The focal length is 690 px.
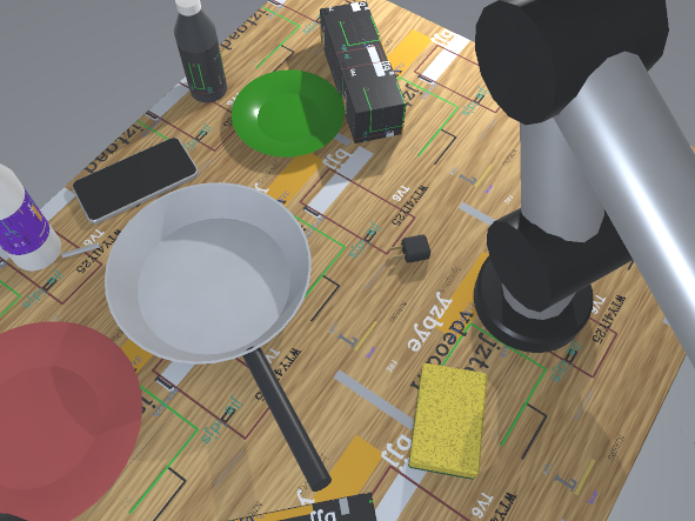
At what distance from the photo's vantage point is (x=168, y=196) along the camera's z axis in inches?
33.77

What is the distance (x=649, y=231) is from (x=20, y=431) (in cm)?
66.4

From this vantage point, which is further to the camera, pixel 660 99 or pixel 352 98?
pixel 352 98

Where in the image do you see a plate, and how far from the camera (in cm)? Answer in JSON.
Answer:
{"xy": [49, 421], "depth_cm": 76.1}

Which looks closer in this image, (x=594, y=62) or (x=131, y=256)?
(x=594, y=62)

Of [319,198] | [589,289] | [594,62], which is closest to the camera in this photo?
[594,62]

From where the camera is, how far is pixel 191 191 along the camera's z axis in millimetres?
865

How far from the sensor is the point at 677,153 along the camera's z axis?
52.6cm

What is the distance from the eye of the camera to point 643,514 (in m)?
1.43

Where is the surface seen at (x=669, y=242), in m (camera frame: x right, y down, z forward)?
(0.246, -0.013, 0.527)

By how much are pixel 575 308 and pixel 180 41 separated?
1.952ft

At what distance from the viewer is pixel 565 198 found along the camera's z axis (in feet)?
2.06

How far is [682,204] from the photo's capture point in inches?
20.51

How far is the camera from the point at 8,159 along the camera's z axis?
72.72 inches

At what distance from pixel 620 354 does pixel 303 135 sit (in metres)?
0.49

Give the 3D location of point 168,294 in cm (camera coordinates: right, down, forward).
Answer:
(-21.6, 4.1, 83.7)

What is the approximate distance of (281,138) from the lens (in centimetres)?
95.3

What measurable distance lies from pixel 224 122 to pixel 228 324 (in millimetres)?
310

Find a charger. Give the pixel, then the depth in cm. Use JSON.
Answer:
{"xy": [413, 248], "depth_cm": 85.1}

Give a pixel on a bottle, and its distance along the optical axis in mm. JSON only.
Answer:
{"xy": [199, 49], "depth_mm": 900}
